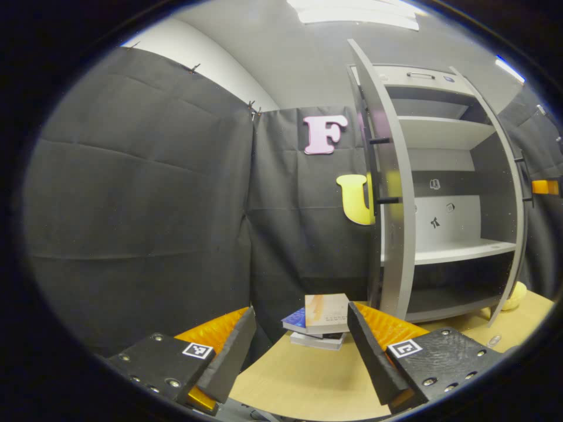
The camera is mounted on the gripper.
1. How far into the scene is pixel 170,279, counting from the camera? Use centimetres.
The depth is 62.2 centimetres.
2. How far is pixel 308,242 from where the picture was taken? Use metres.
Close to 0.966 metres.
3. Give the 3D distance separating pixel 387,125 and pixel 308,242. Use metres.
That's roughly 0.824 metres.
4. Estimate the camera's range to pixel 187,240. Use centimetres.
Depth: 73.1 centimetres.
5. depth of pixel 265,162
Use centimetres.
The camera is 111.5 centimetres from pixel 265,162.
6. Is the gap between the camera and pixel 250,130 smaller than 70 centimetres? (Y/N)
N
